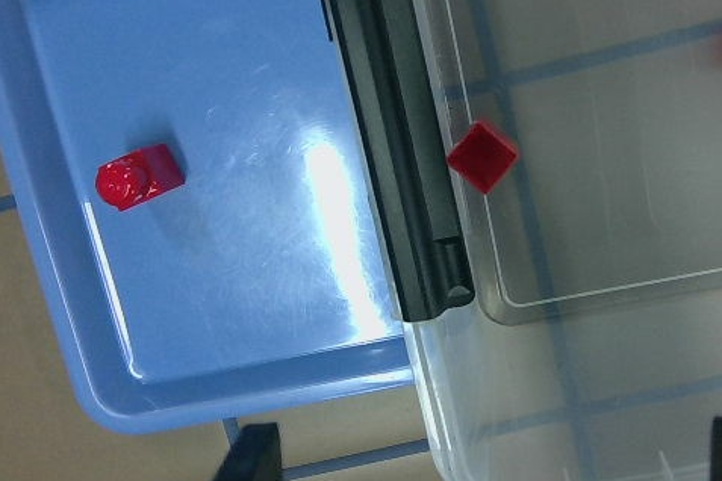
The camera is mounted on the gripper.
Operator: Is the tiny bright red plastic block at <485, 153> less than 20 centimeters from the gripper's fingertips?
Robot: no
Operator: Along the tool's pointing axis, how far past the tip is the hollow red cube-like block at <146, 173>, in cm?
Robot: 27.6 centimeters forward.
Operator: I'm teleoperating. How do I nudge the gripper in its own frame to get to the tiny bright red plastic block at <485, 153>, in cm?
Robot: In the gripper frame, the offset from the fingertips to the tiny bright red plastic block at <485, 153> is 1.3 centimeters to the right, 4.6 centimeters up and 25.0 centimeters forward.
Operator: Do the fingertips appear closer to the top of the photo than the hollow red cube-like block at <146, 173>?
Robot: No.
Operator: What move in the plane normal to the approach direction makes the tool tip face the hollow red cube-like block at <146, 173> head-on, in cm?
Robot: Needs 19.4 centimeters to the left and 3.2 centimeters up to point at the hollow red cube-like block at <146, 173>.
